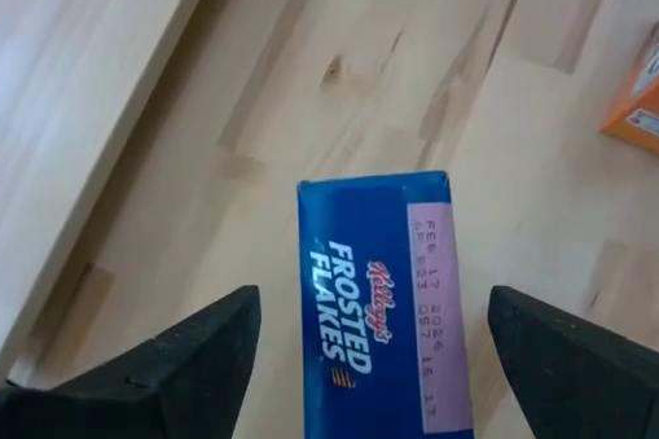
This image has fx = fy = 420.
(1) left/right + up/down from the tool axis to the blue cereal box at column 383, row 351
In millimeters, please.
Solution: right: 1 mm; down: 5 mm
